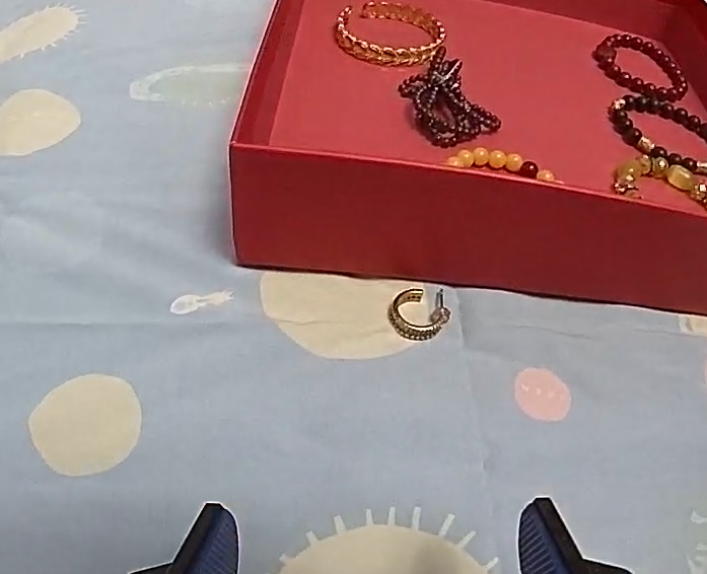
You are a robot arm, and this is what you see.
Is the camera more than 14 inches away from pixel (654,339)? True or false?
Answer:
false
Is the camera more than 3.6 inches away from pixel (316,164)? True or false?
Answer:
true
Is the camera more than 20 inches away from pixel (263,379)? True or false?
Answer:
false
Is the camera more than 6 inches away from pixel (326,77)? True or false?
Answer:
true
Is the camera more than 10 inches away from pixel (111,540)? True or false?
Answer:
false
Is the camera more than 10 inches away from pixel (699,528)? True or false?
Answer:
false
